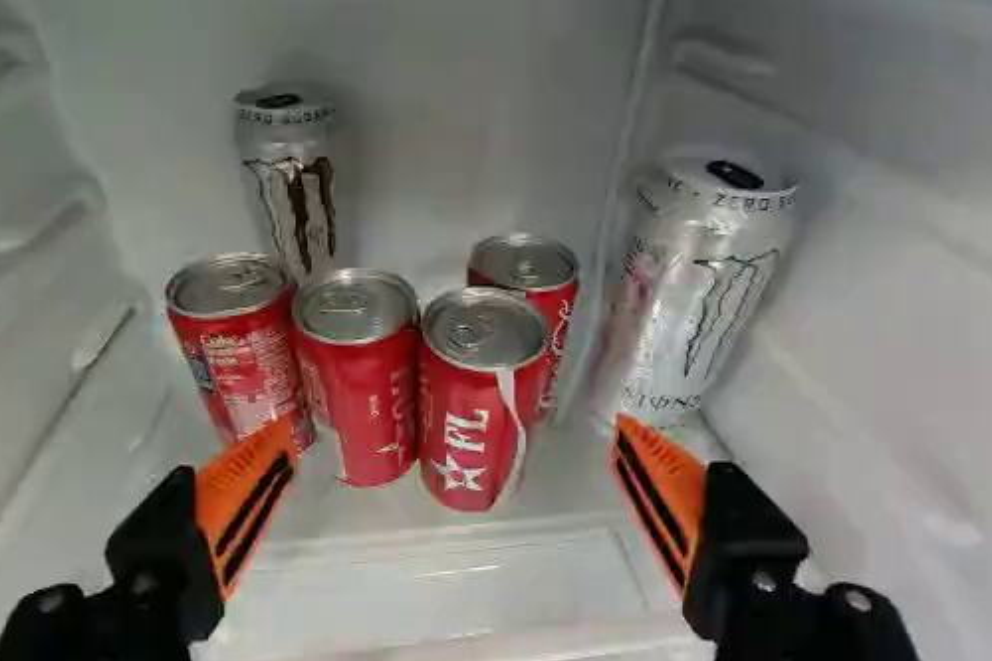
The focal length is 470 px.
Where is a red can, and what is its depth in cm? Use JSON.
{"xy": [485, 336], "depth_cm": 19.5}
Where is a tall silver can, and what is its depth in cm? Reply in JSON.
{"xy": [715, 207], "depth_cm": 18.8}
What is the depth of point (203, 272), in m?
0.221
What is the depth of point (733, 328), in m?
0.219
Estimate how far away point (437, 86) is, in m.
0.307
